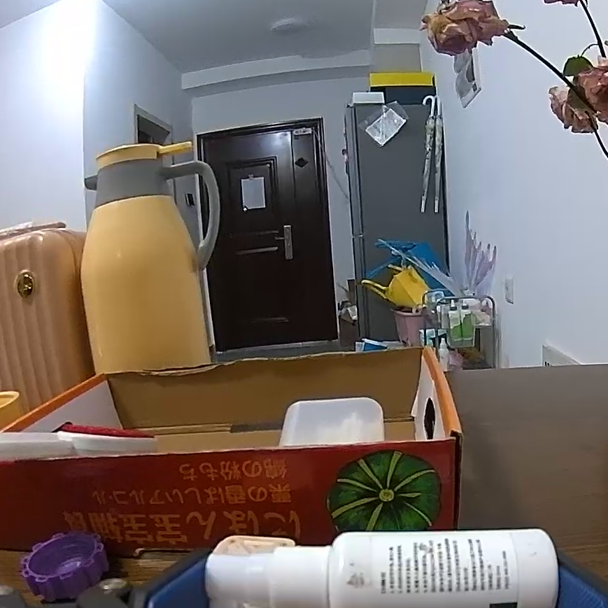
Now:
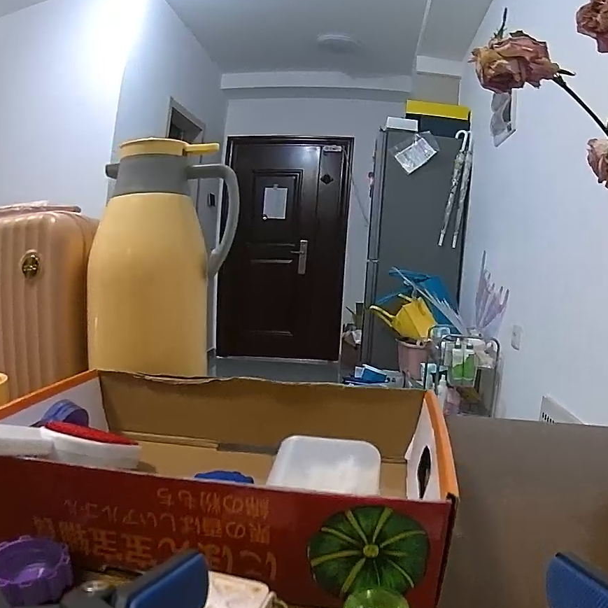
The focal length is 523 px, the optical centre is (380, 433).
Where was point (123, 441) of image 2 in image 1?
[140, 435]
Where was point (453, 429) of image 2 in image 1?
[454, 380]
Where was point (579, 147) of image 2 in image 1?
[542, 97]
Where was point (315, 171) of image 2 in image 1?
[289, 155]
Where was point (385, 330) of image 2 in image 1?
[379, 302]
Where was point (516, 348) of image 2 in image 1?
[511, 301]
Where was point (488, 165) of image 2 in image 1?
[458, 127]
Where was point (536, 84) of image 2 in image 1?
[488, 42]
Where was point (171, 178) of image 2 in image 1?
[149, 181]
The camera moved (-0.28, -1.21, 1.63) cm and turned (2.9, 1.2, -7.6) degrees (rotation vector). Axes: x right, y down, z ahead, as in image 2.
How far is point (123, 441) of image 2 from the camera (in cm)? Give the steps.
Same point in image 1: (140, 435)
Lens distortion: too large to triangulate
Depth ≈ 36.6 cm
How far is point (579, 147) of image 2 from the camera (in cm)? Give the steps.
Same point in image 1: (542, 97)
Lens distortion: too large to triangulate
Depth ≈ 128.0 cm
